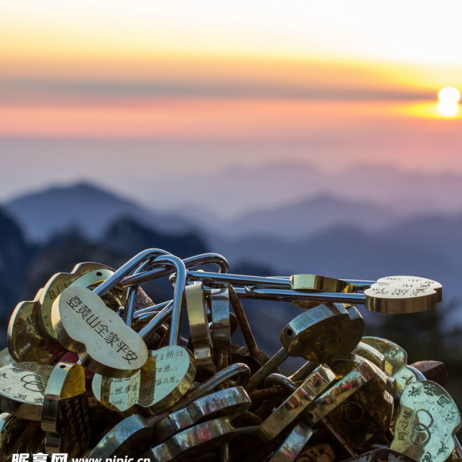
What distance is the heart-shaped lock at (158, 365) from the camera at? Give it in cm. Roughly 71.3 centimetres.
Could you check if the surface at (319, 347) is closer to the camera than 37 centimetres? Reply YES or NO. NO.
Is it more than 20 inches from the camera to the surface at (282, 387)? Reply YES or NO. YES.
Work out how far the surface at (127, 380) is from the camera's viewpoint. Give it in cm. Roughly 71.5 centimetres.
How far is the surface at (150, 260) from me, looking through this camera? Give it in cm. Roughly 79.9 centimetres.
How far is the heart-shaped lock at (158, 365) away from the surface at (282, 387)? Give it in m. Roughly 0.079 metres.
